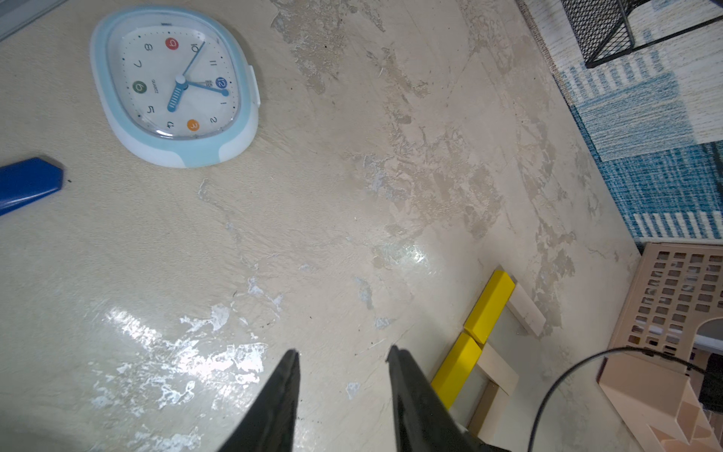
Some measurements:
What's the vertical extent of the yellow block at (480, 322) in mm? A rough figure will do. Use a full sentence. As it sits, the yellow block at (480, 322) is 15 millimetres tall.
